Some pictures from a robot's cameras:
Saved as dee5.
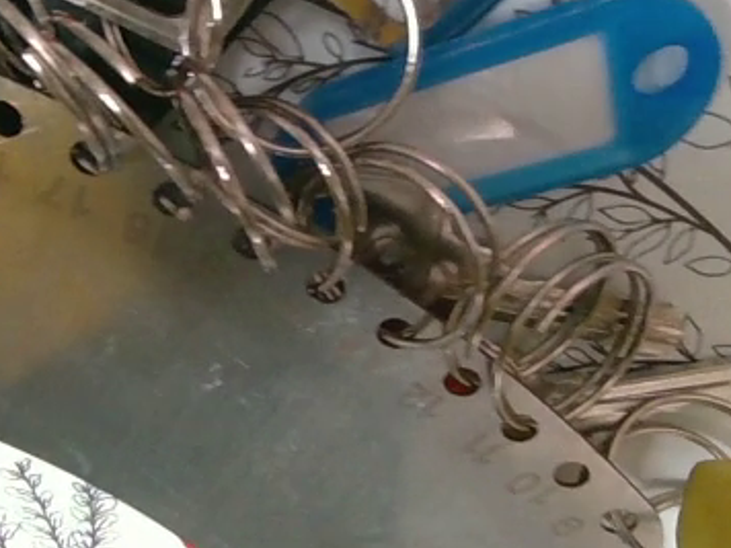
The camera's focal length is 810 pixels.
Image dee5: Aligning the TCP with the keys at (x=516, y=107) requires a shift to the right.
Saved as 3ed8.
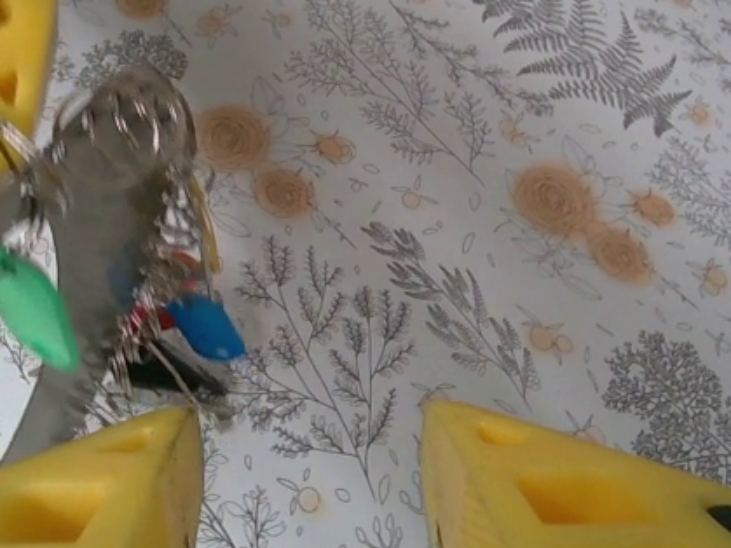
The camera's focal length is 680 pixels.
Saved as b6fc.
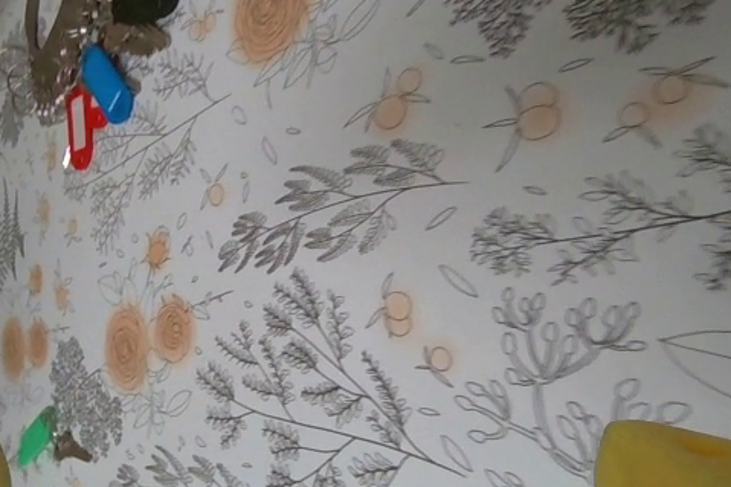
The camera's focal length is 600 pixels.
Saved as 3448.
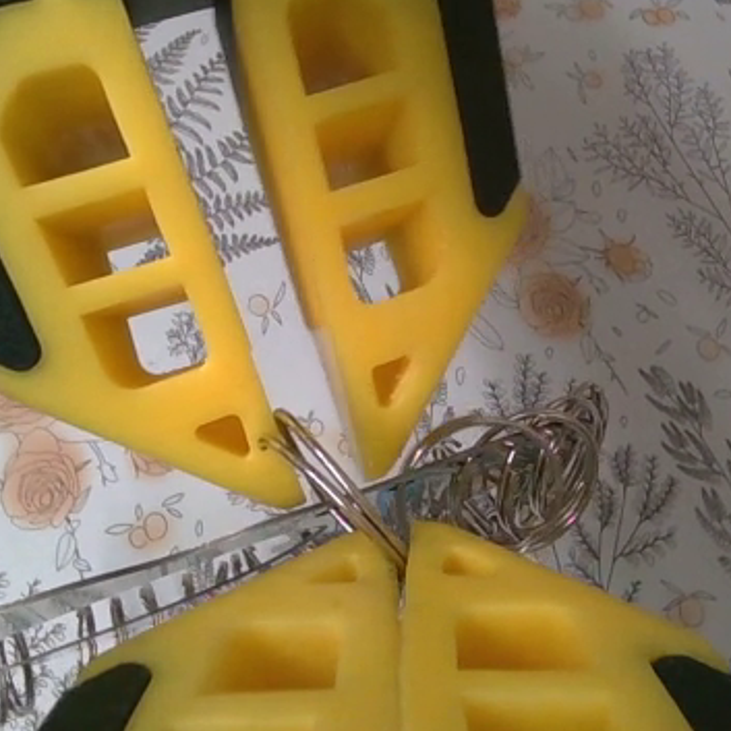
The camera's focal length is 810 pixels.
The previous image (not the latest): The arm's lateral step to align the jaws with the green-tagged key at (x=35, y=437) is 15.1 centimeters to the left.
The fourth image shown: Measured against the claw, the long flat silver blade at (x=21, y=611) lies left.
